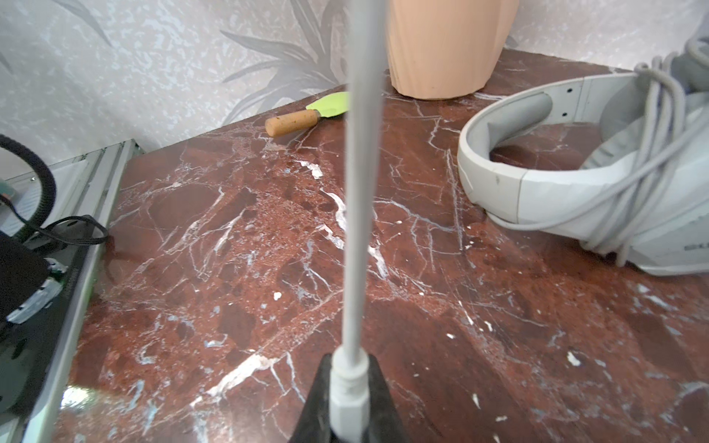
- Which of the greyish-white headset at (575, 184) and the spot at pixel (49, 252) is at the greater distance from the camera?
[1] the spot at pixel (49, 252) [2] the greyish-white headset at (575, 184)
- 1
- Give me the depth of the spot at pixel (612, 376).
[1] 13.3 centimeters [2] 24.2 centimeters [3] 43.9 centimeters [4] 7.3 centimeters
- 1
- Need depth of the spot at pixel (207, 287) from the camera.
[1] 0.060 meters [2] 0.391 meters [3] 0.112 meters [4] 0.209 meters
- 4
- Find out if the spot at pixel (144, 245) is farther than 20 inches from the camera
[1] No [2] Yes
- 1
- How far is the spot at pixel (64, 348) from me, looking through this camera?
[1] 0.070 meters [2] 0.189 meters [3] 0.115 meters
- 2
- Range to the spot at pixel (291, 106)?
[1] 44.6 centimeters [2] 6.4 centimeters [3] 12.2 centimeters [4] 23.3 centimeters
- 1
